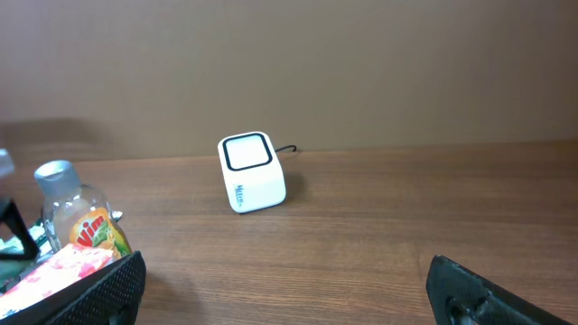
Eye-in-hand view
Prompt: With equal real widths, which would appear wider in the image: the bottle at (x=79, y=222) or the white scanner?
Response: the bottle

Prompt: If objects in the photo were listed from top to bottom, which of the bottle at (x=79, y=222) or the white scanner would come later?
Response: the bottle

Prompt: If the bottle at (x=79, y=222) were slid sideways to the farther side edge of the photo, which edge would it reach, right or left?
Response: right

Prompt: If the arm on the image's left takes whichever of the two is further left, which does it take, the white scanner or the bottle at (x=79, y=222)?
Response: the bottle

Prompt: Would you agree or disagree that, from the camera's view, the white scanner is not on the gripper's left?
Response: disagree

